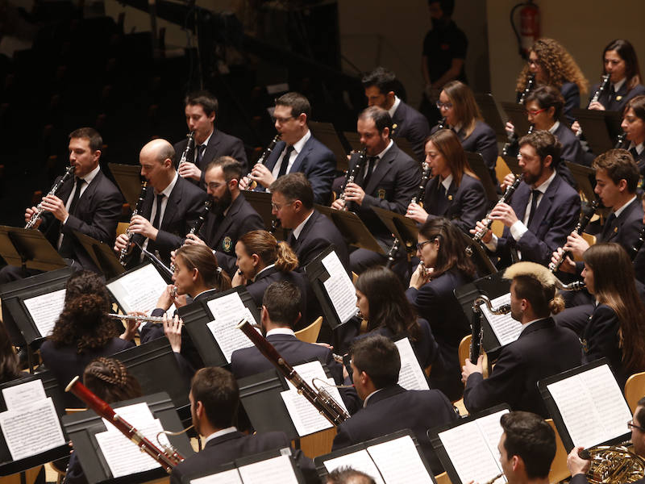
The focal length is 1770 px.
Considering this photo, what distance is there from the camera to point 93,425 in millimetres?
7007

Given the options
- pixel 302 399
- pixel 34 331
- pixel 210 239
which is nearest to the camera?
pixel 302 399

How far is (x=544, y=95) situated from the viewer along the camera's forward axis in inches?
547

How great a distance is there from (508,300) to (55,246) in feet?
17.0

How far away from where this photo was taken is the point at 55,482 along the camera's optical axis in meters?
10.0

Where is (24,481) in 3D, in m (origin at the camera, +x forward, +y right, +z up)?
(8.44, -1.42, -1.14)

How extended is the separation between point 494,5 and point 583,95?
1.73 meters

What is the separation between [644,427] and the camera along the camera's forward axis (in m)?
6.46

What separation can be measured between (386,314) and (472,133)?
6.04 metres

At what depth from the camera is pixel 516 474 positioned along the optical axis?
20.0ft

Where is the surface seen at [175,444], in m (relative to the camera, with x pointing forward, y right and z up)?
(7.07, -0.59, -0.81)

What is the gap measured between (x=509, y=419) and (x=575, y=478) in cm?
33

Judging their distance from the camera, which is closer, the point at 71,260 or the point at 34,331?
the point at 34,331

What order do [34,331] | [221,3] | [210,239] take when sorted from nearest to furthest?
1. [34,331]
2. [210,239]
3. [221,3]

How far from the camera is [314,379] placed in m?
7.64

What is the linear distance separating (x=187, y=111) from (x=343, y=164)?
5.35 feet

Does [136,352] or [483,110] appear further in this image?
[483,110]

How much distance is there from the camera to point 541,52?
53.5 ft

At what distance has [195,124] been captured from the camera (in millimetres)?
14548

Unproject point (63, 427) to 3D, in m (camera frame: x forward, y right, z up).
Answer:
(7.66, -1.12, -0.80)

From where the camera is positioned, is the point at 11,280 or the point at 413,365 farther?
the point at 11,280

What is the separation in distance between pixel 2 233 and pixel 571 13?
996cm

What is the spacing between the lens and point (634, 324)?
327 inches
